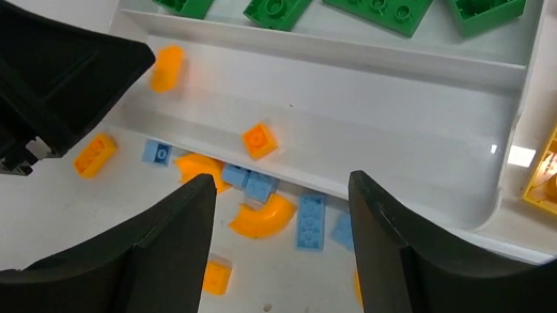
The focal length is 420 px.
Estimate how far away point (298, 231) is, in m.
0.248
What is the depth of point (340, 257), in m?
0.238
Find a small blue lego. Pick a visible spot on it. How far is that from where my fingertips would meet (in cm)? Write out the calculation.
Where the fingertips would meet: pixel (281, 181), depth ≈ 14.9 cm
Small blue lego: pixel (311, 204), depth ≈ 24.7 cm
Forward = object depth - fingertip depth = 24.7 - 14.9 = 9.8 cm
Right of the fingertips ≈ 1.4 cm
Down from the fingertips ≈ 2.6 cm
Distance = √(forward² + right² + down²) = √(9.8² + 1.4² + 2.6²) = 10.2 cm
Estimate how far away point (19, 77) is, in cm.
17.1
